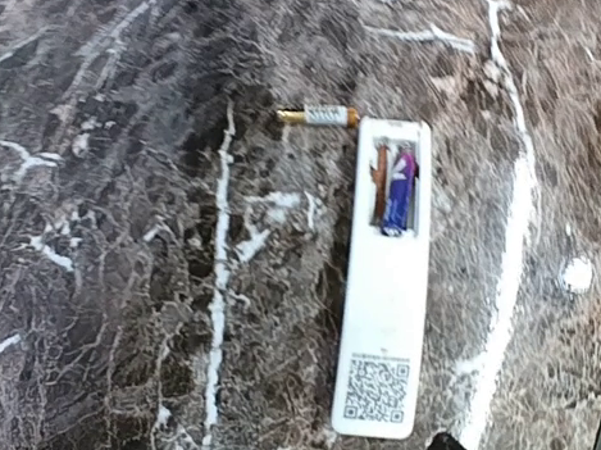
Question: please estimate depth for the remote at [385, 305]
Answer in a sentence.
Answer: From where the picture was taken, the remote at [385, 305] is about 18.3cm away.

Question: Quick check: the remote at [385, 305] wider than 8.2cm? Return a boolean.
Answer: false

